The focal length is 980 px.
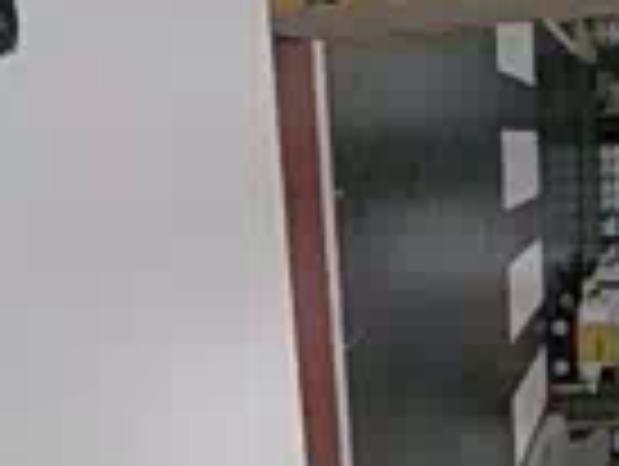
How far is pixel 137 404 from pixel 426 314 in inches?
154.83

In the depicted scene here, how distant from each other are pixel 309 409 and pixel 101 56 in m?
2.538

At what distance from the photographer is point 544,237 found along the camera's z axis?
813.9 centimetres

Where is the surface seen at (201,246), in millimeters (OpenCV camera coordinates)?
(-55, 8, 523)

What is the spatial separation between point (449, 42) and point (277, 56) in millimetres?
2466

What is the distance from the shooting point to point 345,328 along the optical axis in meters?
3.276

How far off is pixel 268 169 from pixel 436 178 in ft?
13.457

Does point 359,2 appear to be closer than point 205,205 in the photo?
No

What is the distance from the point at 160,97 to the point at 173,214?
0.057 metres

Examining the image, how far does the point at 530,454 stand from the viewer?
6.766 m

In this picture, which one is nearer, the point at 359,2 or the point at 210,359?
the point at 210,359

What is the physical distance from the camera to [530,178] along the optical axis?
25.395ft

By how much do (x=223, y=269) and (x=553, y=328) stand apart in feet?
26.877

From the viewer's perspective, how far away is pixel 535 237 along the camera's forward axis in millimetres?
7908

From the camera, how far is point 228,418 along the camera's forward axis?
545 millimetres

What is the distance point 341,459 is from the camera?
3.154m

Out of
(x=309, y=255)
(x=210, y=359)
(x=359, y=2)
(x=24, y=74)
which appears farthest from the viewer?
(x=309, y=255)

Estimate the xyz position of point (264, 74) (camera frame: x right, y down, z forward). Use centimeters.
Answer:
(-2.6, -9.6, 61.3)

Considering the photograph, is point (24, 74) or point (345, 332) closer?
point (24, 74)

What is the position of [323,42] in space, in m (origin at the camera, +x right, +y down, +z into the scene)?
(0.052, -0.600, 3.177)

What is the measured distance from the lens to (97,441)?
422 millimetres

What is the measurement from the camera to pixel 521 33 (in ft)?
24.865

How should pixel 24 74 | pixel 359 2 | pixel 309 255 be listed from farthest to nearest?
pixel 309 255 > pixel 359 2 > pixel 24 74
